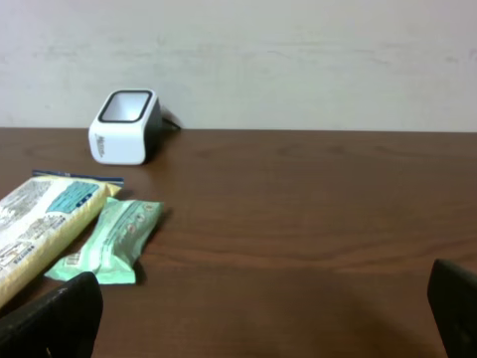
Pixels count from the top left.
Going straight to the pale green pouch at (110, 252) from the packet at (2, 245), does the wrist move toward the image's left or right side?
Right.
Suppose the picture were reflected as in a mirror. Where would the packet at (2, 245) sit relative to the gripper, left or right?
Right.
